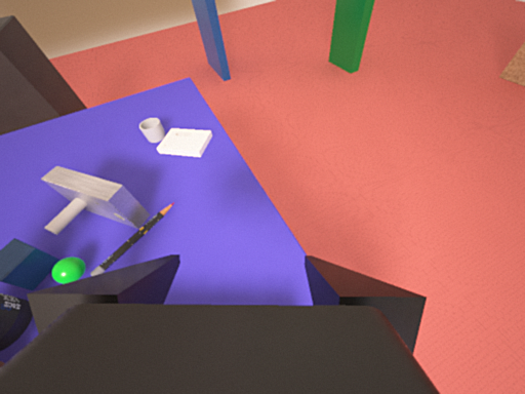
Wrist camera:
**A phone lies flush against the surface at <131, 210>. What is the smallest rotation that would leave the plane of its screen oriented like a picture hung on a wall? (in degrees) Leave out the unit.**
0

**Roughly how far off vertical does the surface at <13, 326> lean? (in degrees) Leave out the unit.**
1

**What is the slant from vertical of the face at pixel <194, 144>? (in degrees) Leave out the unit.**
90

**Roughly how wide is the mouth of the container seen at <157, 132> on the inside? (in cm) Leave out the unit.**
3.0

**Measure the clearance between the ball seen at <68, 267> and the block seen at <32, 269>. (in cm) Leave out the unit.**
2.1

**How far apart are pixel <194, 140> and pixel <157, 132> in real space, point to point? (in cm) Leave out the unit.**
6.8

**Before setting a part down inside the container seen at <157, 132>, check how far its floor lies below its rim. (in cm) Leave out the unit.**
2.5

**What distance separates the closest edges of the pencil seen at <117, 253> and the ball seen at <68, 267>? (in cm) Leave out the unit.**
0.8

